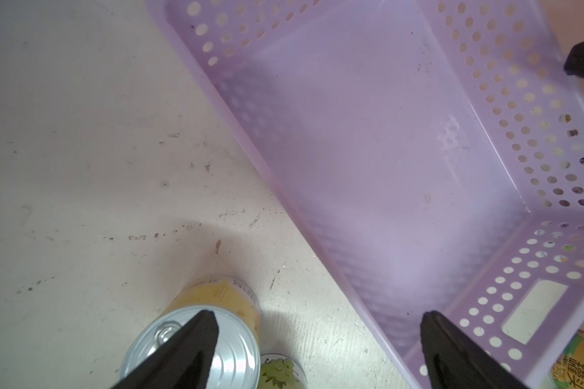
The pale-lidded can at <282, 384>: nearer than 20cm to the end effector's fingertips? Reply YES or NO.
YES.

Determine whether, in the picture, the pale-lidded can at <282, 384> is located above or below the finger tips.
Below.

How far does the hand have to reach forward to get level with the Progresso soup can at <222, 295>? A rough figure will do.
2in.

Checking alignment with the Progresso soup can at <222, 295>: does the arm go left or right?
Left.

